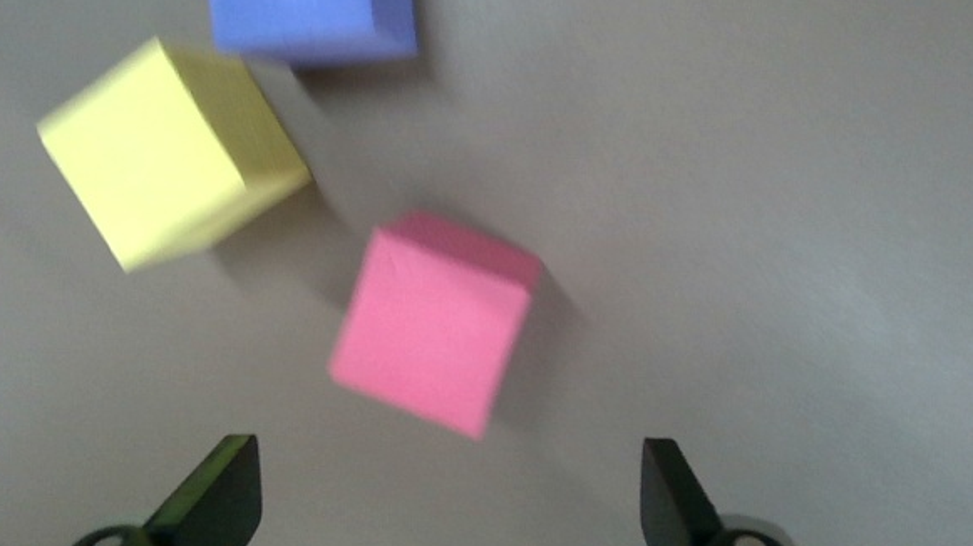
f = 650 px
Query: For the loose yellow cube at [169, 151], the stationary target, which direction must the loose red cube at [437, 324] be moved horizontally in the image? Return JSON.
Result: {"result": "left"}
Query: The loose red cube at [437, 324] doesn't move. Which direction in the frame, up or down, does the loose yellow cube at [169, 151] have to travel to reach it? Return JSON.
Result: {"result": "down"}
